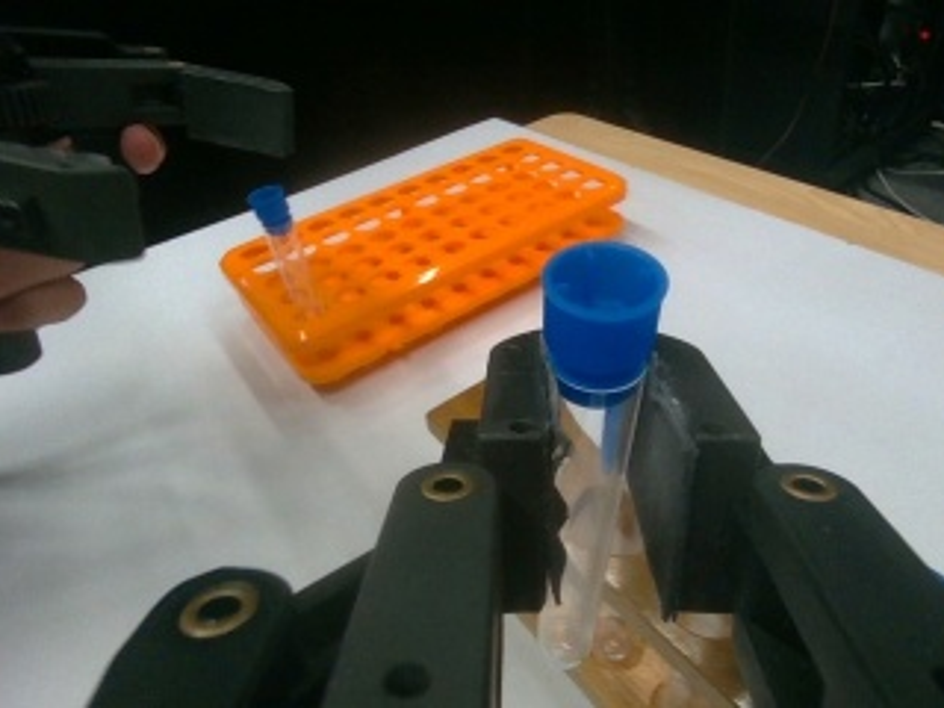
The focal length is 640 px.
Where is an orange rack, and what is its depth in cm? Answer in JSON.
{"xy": [426, 249], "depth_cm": 38.0}
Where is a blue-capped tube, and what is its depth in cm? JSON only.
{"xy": [603, 278], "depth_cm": 7.2}
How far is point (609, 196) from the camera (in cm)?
41.5
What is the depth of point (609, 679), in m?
0.210
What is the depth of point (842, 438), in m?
0.299
